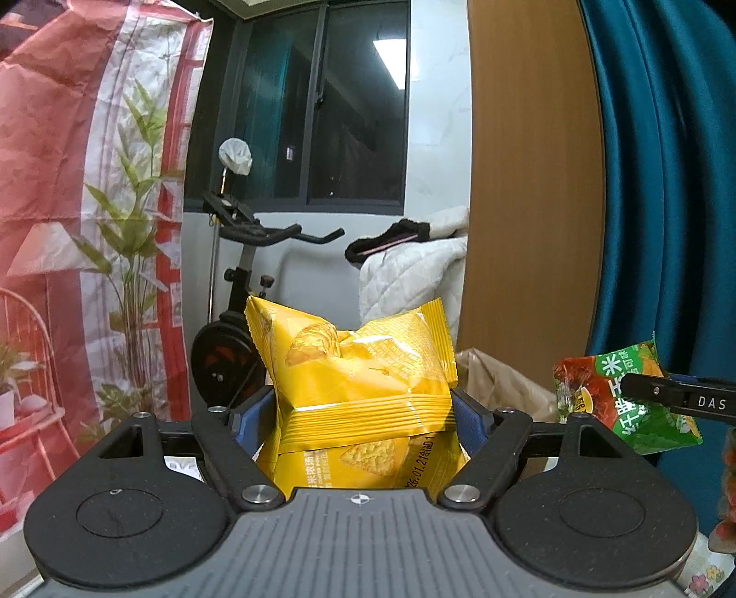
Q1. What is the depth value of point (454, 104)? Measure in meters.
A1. Maybe 1.190m.

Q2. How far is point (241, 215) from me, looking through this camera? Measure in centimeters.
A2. About 132.0cm from the camera.

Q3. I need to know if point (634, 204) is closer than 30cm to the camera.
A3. No

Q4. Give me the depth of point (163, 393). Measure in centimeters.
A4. Depth: 99.7cm.

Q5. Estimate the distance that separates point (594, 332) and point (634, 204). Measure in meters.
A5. The distance is about 0.307m.

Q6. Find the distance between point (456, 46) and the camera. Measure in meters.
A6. Close to 1.143m.

